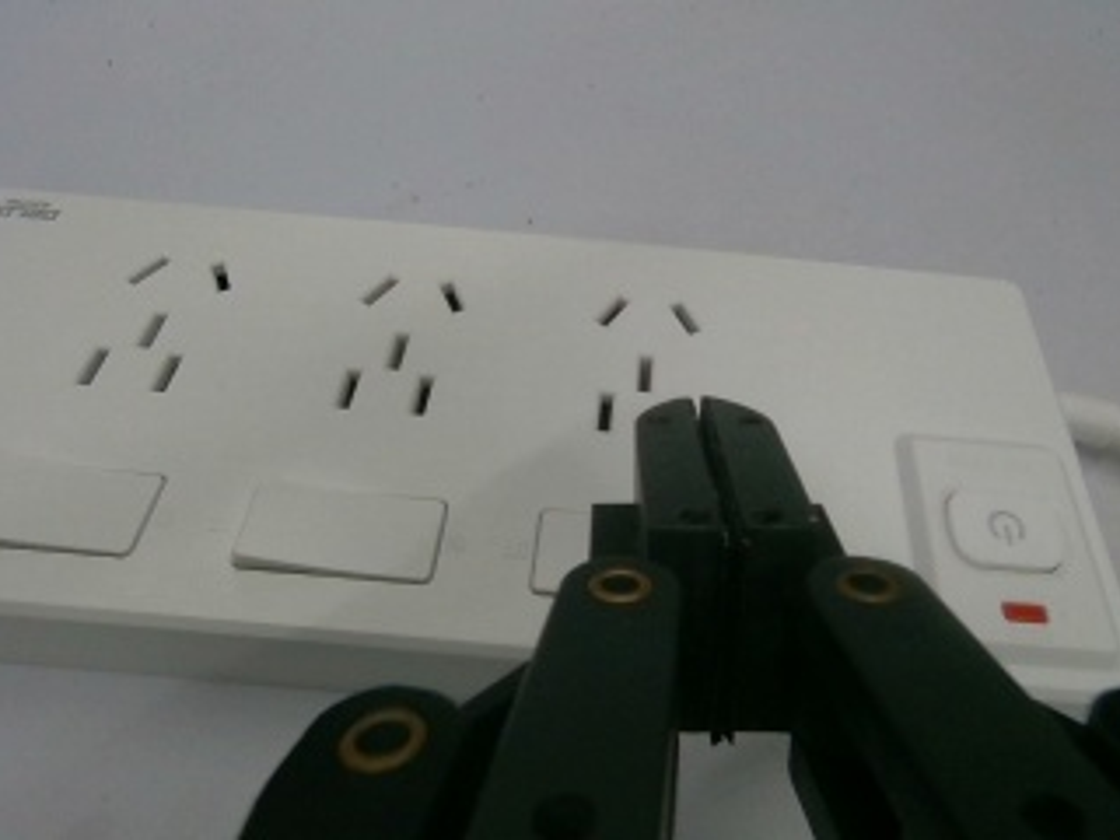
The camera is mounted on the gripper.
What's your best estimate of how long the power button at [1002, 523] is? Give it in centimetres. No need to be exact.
2
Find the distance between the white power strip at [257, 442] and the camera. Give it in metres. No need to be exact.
0.12
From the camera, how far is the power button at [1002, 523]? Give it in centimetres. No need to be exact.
12
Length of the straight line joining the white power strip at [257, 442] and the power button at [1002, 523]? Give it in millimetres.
120
